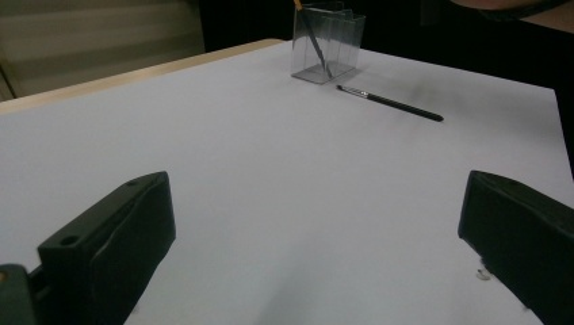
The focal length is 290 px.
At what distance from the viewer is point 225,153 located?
0.277 m

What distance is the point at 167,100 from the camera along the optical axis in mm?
364

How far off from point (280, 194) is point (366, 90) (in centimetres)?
27.2

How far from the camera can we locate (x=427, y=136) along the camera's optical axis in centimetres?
33.1

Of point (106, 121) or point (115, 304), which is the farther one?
point (106, 121)

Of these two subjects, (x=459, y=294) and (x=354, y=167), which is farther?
(x=354, y=167)

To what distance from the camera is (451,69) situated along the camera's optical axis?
0.548 m

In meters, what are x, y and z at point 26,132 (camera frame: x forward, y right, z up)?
(0.284, -0.254, 0.030)

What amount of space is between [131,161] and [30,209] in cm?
7.6

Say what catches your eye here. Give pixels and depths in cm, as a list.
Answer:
- holder [326,42]: 41.3 cm
- white tabletop [237,156]: 27.5 cm

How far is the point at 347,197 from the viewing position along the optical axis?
237 millimetres

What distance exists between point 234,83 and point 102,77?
1306 mm

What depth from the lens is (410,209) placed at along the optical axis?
23.0 cm

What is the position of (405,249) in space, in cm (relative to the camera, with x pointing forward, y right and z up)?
(19.7, 7.9, -5.9)

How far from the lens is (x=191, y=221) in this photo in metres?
0.204

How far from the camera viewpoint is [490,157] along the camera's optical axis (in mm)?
302

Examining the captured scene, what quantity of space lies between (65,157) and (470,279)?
325mm

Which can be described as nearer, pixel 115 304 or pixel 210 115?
pixel 115 304
